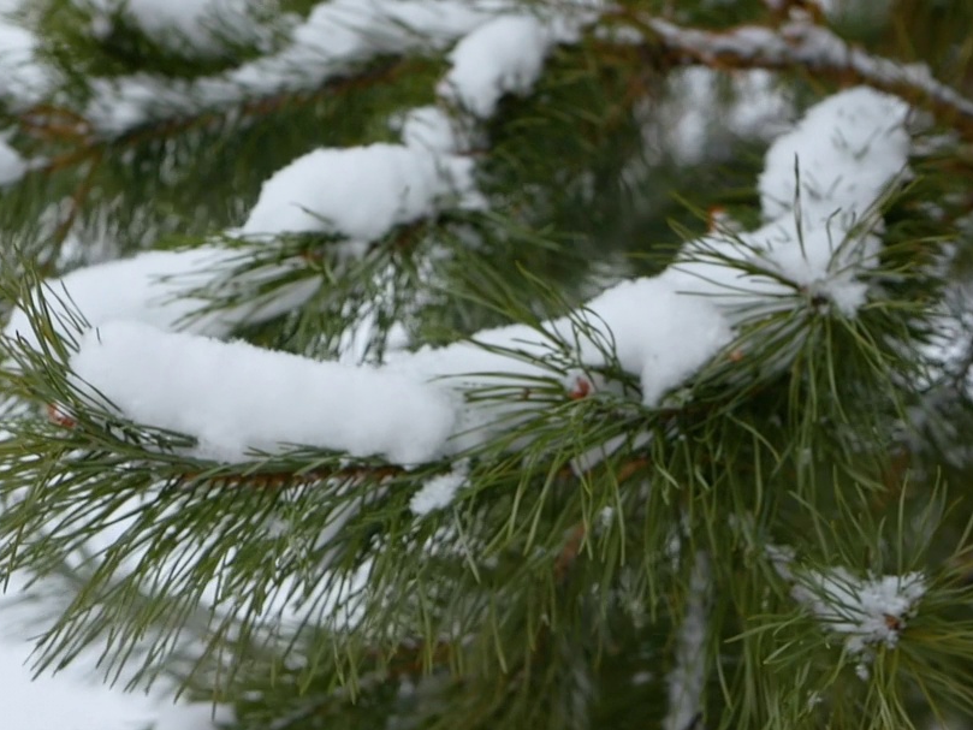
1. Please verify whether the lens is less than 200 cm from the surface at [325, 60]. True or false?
True
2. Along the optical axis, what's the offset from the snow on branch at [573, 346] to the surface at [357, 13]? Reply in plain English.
Depth-wise, the surface at [357, 13] exceeds the snow on branch at [573, 346] by 26.6 cm.
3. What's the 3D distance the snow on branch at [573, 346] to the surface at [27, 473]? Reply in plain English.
The distance separating the snow on branch at [573, 346] and the surface at [27, 473] is roughly 18.6 cm.
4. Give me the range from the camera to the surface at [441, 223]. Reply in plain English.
The estimated depth of the surface at [441, 223] from the camera is 70.7 cm.
